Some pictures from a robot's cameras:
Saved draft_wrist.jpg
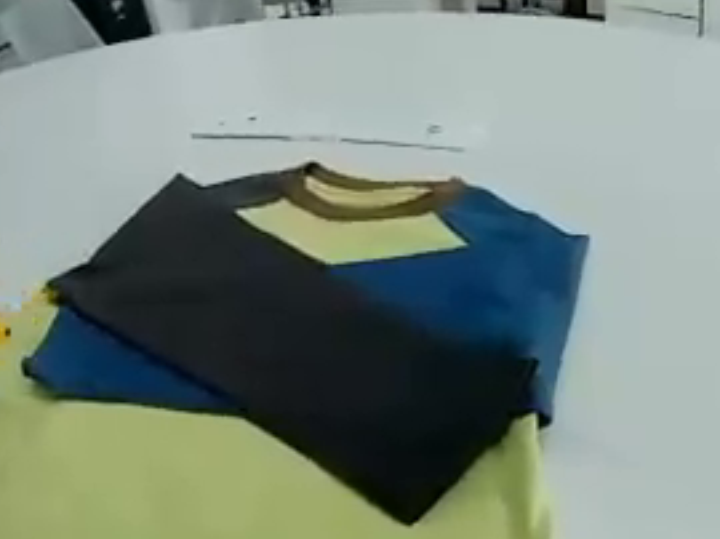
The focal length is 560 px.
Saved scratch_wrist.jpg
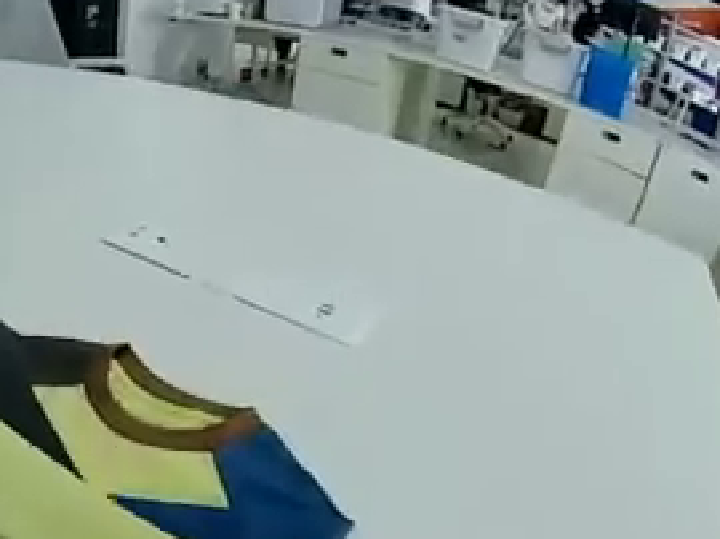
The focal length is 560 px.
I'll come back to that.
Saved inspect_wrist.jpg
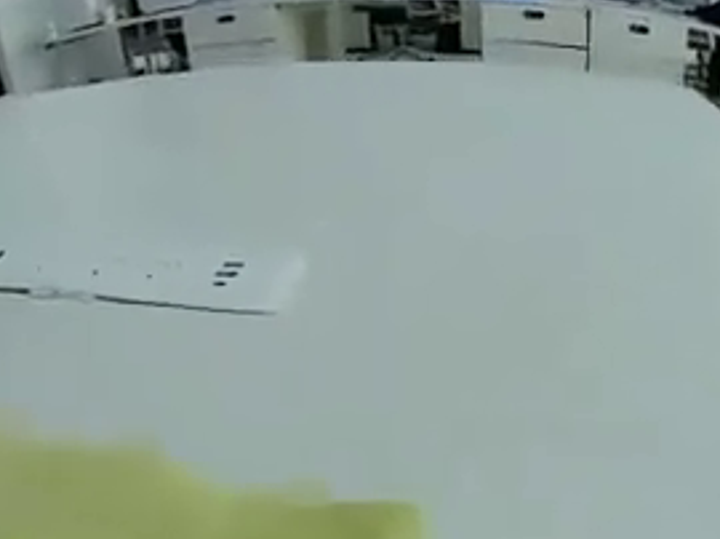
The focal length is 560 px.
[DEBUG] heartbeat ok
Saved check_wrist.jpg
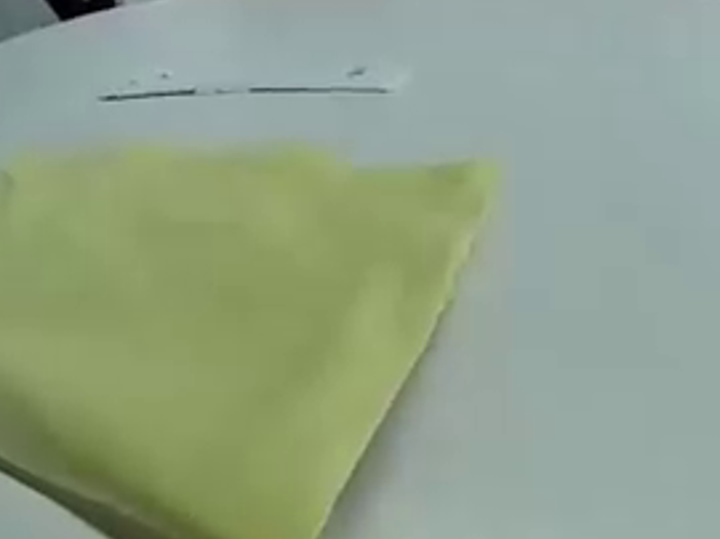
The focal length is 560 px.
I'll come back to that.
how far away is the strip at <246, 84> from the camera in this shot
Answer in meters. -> 0.451 m.
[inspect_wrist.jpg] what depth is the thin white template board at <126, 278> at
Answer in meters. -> 0.337 m.
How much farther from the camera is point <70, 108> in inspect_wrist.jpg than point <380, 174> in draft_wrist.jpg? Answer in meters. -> 0.335 m.
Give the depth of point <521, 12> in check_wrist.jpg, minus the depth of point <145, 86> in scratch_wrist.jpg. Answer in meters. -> -0.563 m.
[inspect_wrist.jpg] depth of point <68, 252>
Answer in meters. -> 0.374 m.
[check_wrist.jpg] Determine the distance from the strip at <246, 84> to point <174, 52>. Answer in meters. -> 0.218 m.
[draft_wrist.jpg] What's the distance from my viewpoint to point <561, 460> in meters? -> 0.219 m.
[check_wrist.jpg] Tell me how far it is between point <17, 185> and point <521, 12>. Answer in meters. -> 0.544 m.
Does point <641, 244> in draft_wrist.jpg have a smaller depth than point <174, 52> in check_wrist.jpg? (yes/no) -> Yes.
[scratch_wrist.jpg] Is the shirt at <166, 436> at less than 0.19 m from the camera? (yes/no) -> No.
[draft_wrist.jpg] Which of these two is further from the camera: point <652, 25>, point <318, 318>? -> Point <652, 25>.
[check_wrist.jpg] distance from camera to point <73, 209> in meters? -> 0.276 m.
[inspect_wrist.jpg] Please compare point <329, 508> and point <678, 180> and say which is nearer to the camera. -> Point <329, 508>.
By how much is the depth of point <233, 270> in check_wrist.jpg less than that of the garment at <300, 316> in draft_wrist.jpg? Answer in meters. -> 0.098 m.
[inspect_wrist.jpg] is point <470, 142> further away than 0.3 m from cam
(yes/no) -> Yes.
